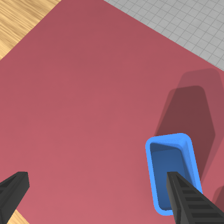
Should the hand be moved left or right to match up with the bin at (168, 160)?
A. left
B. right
B.
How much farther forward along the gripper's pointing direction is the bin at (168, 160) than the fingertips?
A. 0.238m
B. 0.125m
A.
